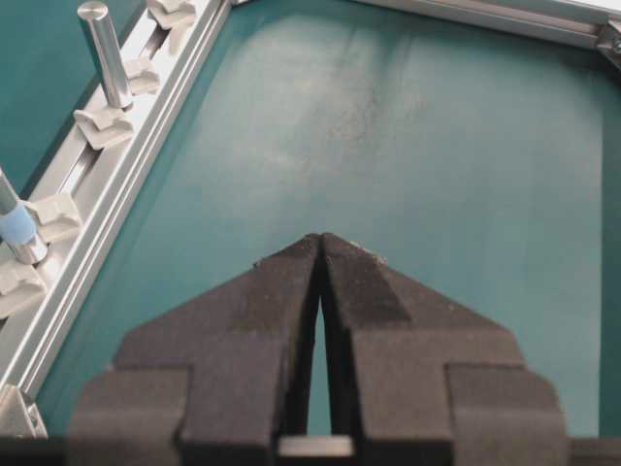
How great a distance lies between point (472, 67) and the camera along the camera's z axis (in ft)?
1.100

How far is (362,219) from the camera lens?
28.1 centimetres

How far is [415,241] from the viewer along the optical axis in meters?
0.277

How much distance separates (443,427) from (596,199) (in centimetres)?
26.2

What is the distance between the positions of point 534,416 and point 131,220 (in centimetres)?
23.2

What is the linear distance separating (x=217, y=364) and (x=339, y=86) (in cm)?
26.5

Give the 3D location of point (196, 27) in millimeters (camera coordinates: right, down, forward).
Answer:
(-50, -99, 303)

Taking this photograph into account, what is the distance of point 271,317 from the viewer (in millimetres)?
90

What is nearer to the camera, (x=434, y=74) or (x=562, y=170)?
(x=562, y=170)

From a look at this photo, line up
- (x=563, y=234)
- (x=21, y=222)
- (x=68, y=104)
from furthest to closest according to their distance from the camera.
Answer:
(x=68, y=104), (x=563, y=234), (x=21, y=222)

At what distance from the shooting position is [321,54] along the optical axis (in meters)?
0.334

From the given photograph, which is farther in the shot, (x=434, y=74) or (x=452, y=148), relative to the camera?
(x=434, y=74)

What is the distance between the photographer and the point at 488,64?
0.337m

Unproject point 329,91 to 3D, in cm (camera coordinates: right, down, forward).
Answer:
(1.6, -7.1, 32.1)

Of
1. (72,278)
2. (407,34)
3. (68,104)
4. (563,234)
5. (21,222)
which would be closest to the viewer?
(21,222)

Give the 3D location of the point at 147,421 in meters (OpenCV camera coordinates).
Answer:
(-0.017, 0.021, 0.068)

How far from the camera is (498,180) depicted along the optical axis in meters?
0.297

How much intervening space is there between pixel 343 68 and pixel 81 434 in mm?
288

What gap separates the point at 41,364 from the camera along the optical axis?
0.759 ft

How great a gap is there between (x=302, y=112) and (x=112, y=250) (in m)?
0.117

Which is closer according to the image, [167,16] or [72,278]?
[72,278]

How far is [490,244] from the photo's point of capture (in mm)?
278

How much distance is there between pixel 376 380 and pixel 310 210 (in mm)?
211
